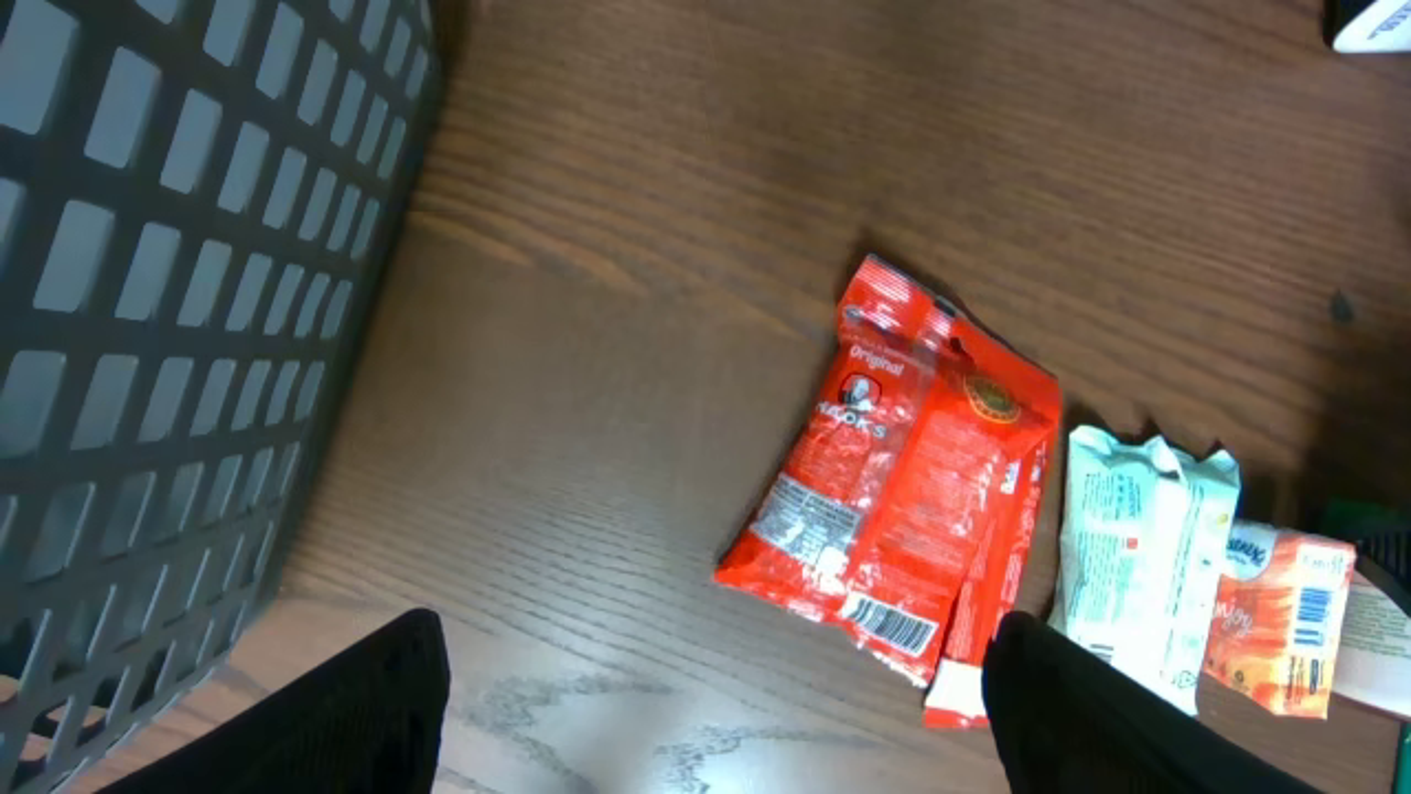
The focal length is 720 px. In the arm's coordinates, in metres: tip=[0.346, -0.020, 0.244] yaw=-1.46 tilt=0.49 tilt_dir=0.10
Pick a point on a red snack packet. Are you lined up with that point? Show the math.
Red snack packet: pixel (938, 406)
Spot straight below the gripper: (706, 482)
Error right in the picture ≈ 0.101 m
Error up in the picture ≈ 0.037 m
Picture right, in the arm's axes = (cos(yaw), sin(yaw)) = (cos(-1.46), sin(-1.46)) = (0.111, -0.994)
Picture up, in the arm's axes = (-sin(yaw), cos(yaw)) = (0.994, 0.111)
Move = error right × picture right + error up × picture up = 0.101 × (0.111, -0.994) + 0.037 × (0.994, 0.111) = (0.048, -0.096) m
Goal = tip + move = (0.346, -0.020) + (0.048, -0.096) = (0.394, -0.116) m
Distance to move = √(0.048² + (-0.096)²) = 0.107 m
Lined up (within 0.02 m)? 0.107 ≥ 0.02, so no
